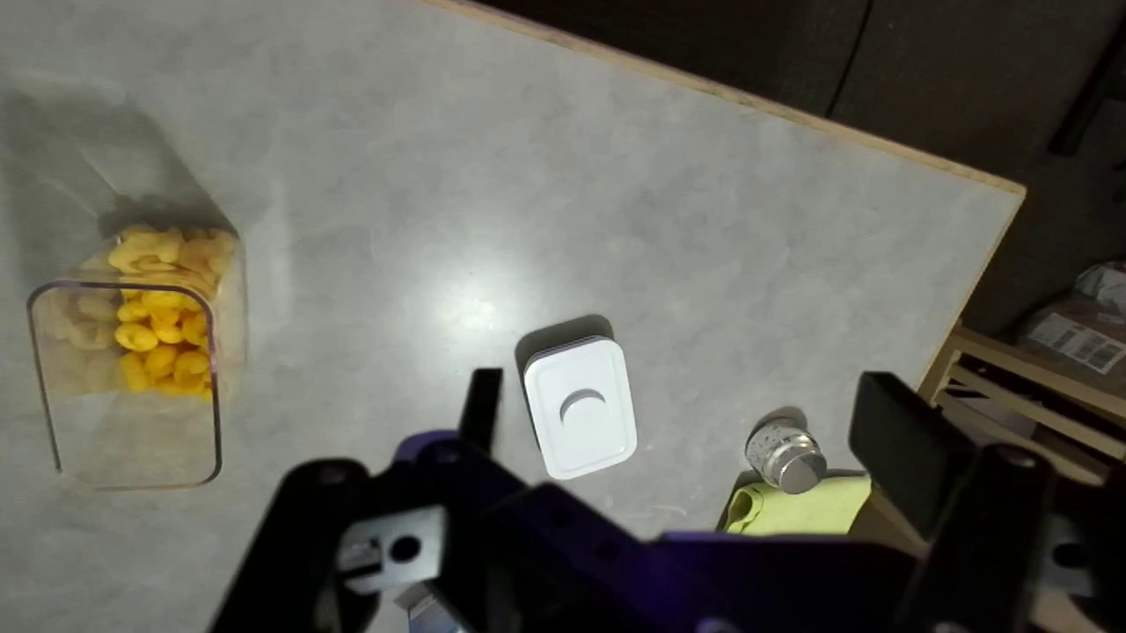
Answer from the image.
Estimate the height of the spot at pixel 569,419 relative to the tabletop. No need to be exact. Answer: 36 mm.
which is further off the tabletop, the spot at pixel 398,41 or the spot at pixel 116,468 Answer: The spot at pixel 116,468.
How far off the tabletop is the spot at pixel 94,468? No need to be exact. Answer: 143 mm.
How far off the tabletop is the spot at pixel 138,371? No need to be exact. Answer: 45 mm.
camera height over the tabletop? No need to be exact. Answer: 576 mm.
